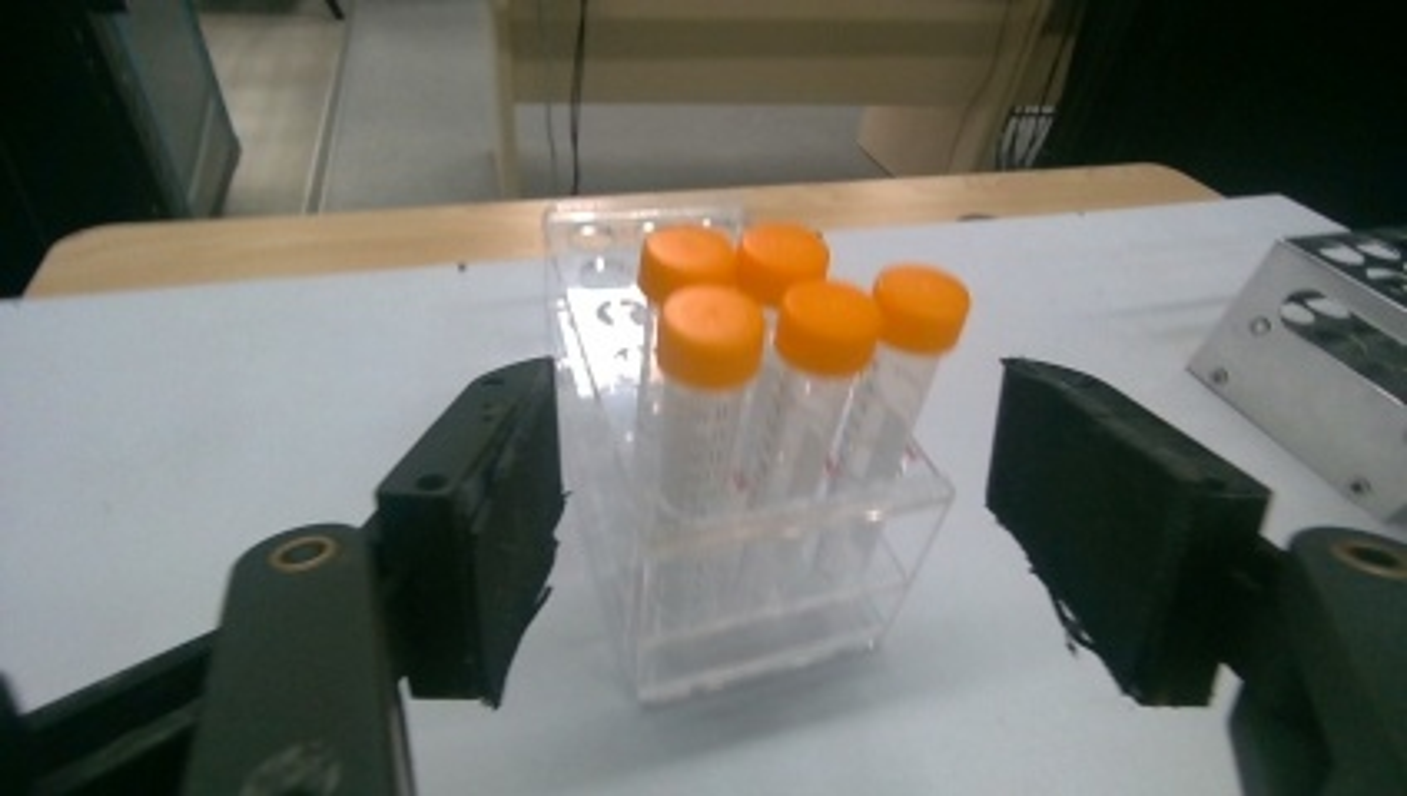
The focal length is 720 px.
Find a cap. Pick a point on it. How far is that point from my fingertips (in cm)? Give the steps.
Where the fingertips would meet: pixel (767, 410), depth ~ 11.2 cm
Cap: pixel (827, 323), depth ~ 14.1 cm
Forward = object depth - fingertip depth = 14.1 - 11.2 = 2.9 cm
Right of the fingertips ~ 1.5 cm
Down from the fingertips ~ -1.7 cm
Straight-line distance = sqrt(forward**2 + right**2 + down**2) = sqrt(2.9**2 + 1.5**2 + (-1.7)**2) = 3.7 cm
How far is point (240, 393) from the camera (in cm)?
27.8
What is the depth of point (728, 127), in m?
2.36
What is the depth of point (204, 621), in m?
0.21
